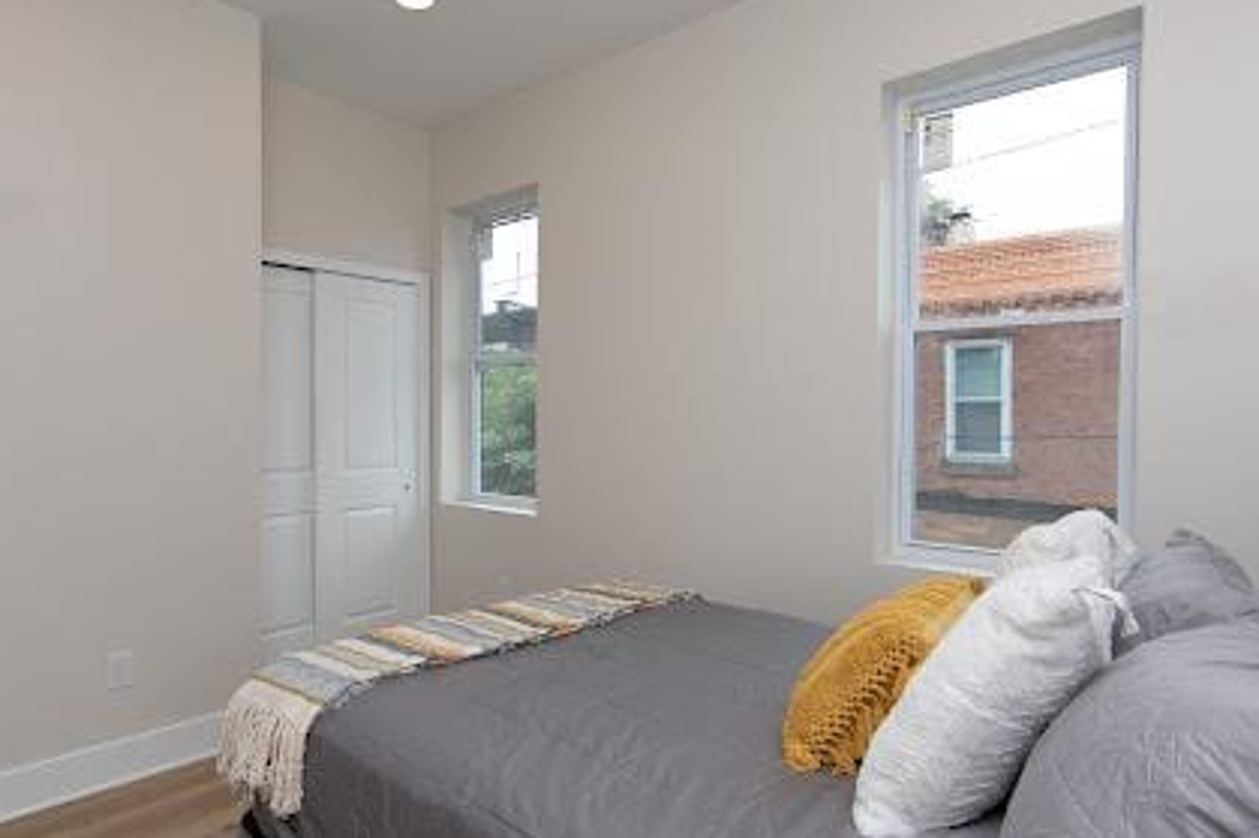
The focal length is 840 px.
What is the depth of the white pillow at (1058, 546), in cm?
171.7
